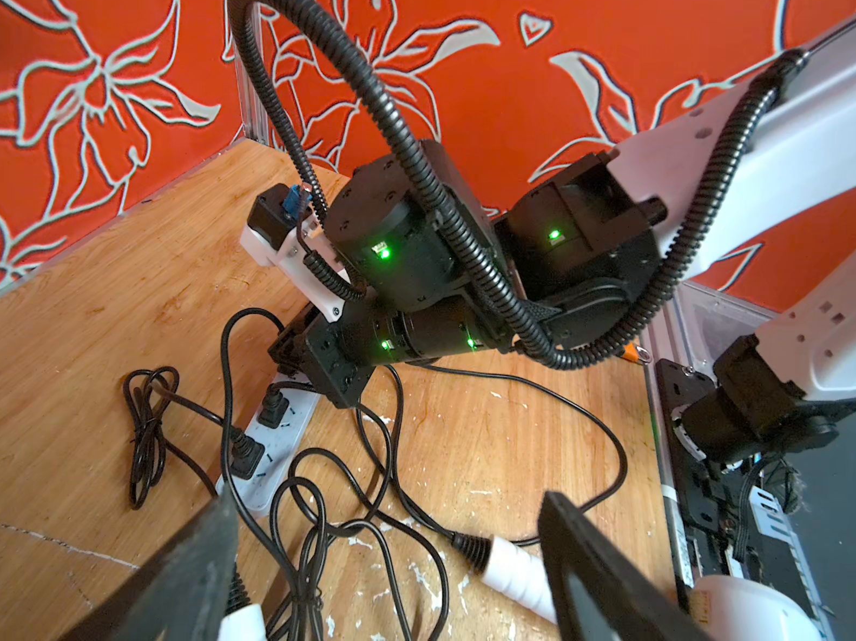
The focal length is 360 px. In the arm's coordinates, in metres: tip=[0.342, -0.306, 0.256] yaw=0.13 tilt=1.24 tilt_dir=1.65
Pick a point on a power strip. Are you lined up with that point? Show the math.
Power strip: pixel (280, 439)
Spot straight below the gripper: (341, 618)
Offset right in the picture ≈ -0.063 m
Offset up in the picture ≈ 0.110 m
Picture right, in the arm's axes = (cos(yaw), sin(yaw)) = (cos(0.13), sin(0.13)) = (0.992, 0.130)
Picture up, in the arm's axes = (-sin(yaw), cos(yaw)) = (-0.130, 0.992)
Move = offset right × picture right + offset up × picture up = -0.063 × (0.992, 0.130) + 0.110 × (-0.130, 0.992) = (-0.077, 0.101) m
Target = tip + move = (0.342, -0.306) + (-0.077, 0.101) = (0.265, -0.205) m
Length of the move = √((-0.077)² + 0.101²) = 0.127 m
Lined up (within 0.02 m)? 0.127 ≥ 0.02, so no
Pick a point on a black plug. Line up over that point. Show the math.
Black plug: pixel (276, 403)
Spot straight below the gripper: (341, 618)
Offset right in the picture ≈ -0.069 m
Offset up in the picture ≈ 0.131 m
Picture right, in the arm's axes = (cos(yaw), sin(yaw)) = (cos(0.13), sin(0.13)) = (0.992, 0.130)
Picture up, in the arm's axes = (-sin(yaw), cos(yaw)) = (-0.130, 0.992)
Move = offset right × picture right + offset up × picture up = -0.069 × (0.992, 0.130) + 0.131 × (-0.130, 0.992) = (-0.085, 0.121) m
Target = tip + move = (0.342, -0.306) + (-0.085, 0.121) = (0.257, -0.185) m
Length of the move = √((-0.085)² + 0.121²) = 0.148 m
Lined up already (within 0.02 m)? 0.148 ≥ 0.02, so no
